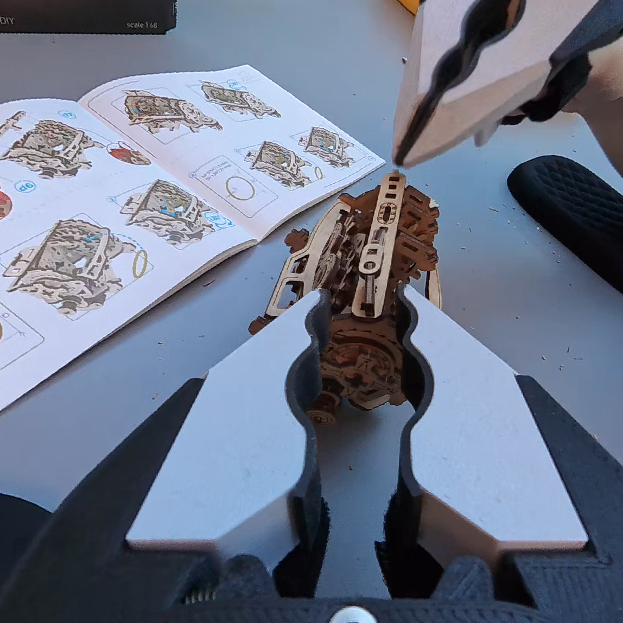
Query: Find the depth of the spot at pixel (153, 63).
a. 90 millimetres
b. 340 millimetres
c. 659 millimetres
d. 175 millimetres
Result: b
Query: Depth of the spot at pixel (543, 103) from the viewer?
a. 206 millimetres
b. 113 millimetres
c. 687 millimetres
d. 376 millimetres
Result: a
Query: Let me know whether the spot at pixel (57, 366) is farther from the camera than 300 millimetres.
a. No
b. Yes
Result: a
Query: Depth reading at the spot at pixel (116, 249)?
a. 217 millimetres
b. 476 millimetres
Result: a
Query: From this vantage point, how far off is the spot at pixel (81, 278)?
a. 205 millimetres
b. 102 millimetres
Result: a
